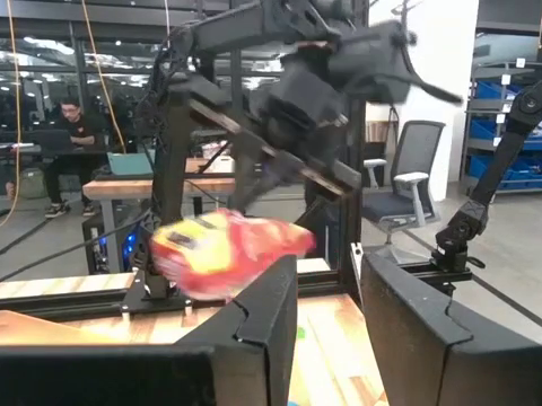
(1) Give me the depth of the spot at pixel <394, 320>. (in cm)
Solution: Roughly 7.7 cm.
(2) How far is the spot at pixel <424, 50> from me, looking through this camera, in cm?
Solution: It's 369.7 cm away.
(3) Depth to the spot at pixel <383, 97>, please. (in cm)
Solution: It's 35.0 cm away.
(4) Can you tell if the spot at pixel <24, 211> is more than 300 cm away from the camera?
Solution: yes
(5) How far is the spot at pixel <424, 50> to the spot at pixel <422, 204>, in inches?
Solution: approx 80.8 in
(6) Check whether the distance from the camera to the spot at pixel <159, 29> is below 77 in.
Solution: no
